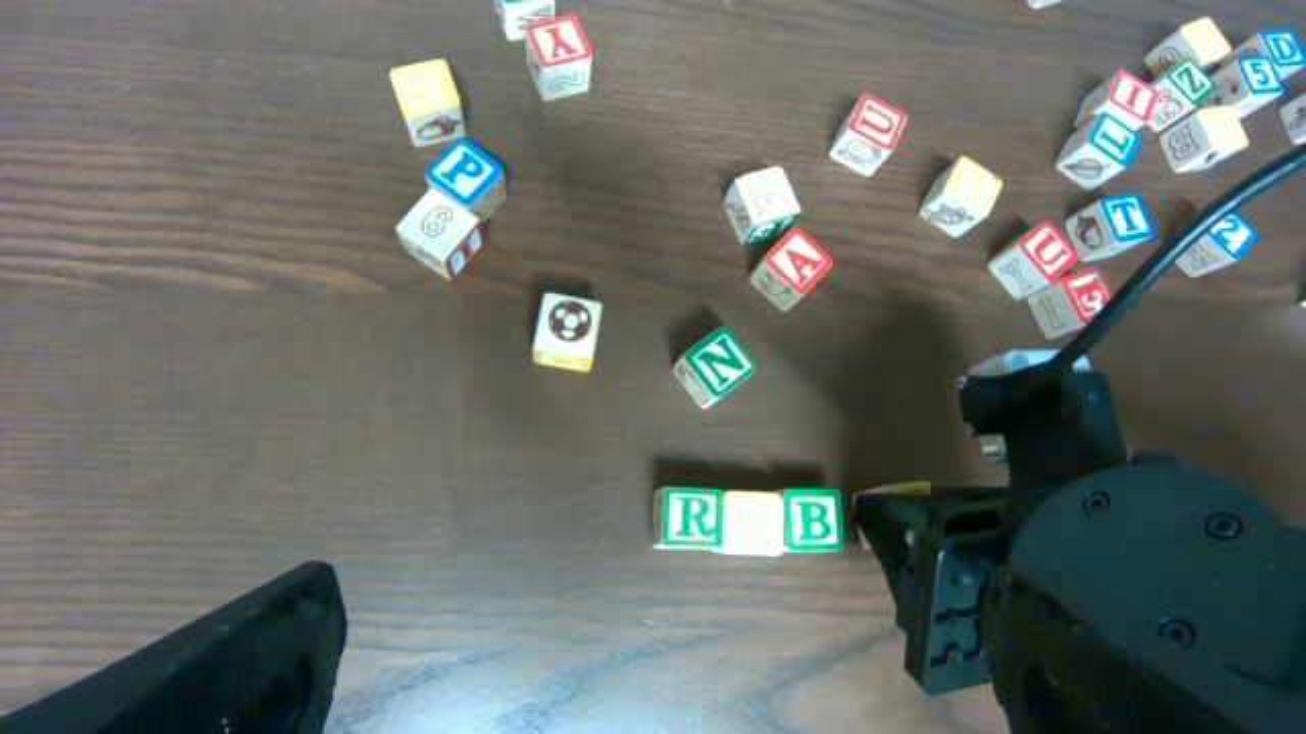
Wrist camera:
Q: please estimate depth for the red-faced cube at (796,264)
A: 0.357 m, roughly.
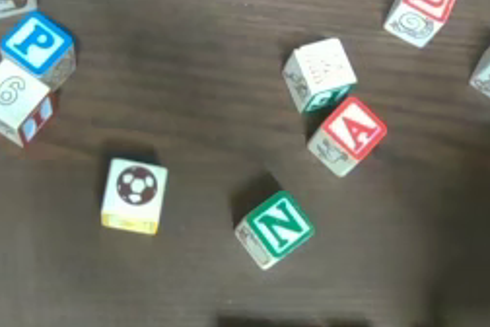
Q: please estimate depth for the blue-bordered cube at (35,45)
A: 0.338 m, roughly.
